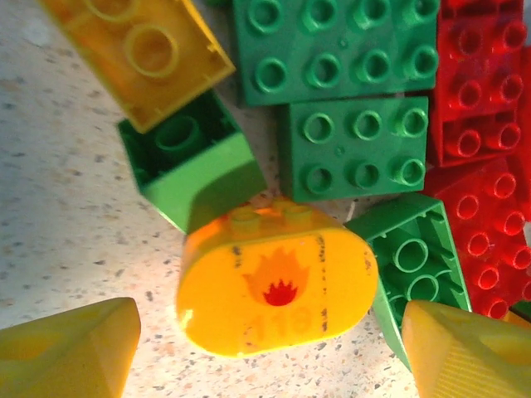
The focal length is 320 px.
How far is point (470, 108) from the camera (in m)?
0.10
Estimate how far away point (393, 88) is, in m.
0.10
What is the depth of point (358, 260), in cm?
9.9
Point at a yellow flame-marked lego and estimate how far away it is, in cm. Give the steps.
Location: (275, 278)
Opposite edges: (177, 296), (372, 253)
Span in pixels = √((372 − 177)² + (296 − 253)²) = 200 px
True span ≈ 6.0 cm
Depth = focal length × true span / span in pixels = 320 × 6.0 / 200 = 9.6 cm
